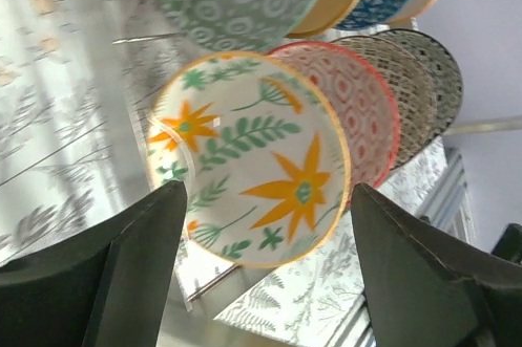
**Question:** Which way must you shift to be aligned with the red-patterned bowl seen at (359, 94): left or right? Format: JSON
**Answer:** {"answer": "right"}

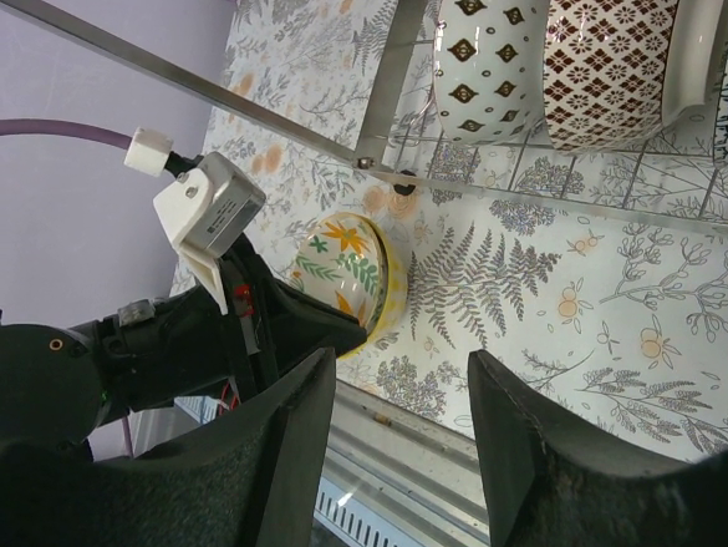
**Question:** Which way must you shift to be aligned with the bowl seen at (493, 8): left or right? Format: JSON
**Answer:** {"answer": "right"}

